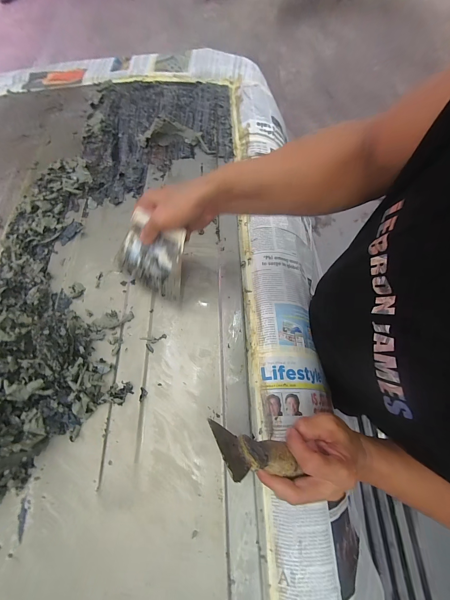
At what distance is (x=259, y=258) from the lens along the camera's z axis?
45.5cm

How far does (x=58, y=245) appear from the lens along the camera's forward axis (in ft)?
1.48

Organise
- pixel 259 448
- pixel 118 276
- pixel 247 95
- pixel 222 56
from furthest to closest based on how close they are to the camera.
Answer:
pixel 222 56
pixel 247 95
pixel 118 276
pixel 259 448

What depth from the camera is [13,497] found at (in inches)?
10.92

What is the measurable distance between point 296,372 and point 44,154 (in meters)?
0.72

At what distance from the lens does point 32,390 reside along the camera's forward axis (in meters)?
0.29

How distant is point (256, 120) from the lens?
641 millimetres

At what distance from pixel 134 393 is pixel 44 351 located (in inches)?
5.40

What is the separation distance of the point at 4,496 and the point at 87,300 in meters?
0.28

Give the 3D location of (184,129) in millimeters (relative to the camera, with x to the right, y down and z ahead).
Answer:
(-92, -367, 572)

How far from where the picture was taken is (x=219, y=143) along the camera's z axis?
600 mm

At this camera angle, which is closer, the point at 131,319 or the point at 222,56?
the point at 131,319

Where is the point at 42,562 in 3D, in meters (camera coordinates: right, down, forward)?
(-0.213, 0.309, 0.253)

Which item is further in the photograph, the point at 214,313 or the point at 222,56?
the point at 222,56

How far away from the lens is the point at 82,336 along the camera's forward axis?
35.8 centimetres

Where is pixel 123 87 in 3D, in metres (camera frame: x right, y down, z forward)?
(-0.280, -0.574, 0.714)

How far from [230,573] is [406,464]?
23.5 centimetres

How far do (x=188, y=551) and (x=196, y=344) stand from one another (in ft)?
0.82

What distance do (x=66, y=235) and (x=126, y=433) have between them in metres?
0.37

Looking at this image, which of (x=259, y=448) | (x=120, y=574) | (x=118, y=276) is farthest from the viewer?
(x=118, y=276)

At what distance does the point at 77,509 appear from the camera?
0.902ft

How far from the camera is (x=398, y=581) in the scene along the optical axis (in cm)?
94.2

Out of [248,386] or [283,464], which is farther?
[248,386]
